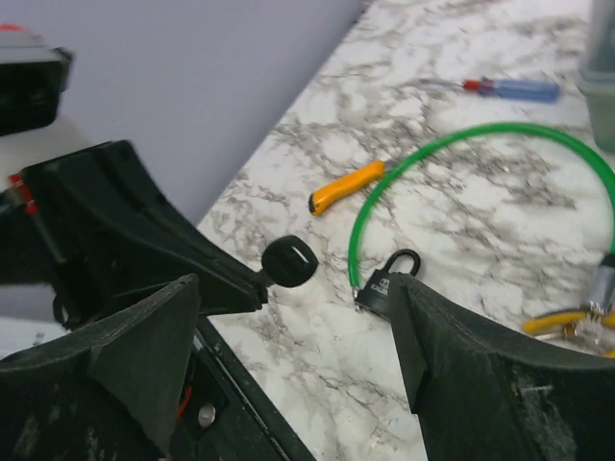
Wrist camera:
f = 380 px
**Question:** If the image is rotated 180 degrees, which side of the silver cylinder @ <599, 300> does the black padlock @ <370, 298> end up on: right or left?
**Answer:** right

**Question:** Which direction, right or left from the camera's perspective, does the black padlock travel if someone pushes it directly toward the silver cylinder @ <599, 300>?
**Answer:** right

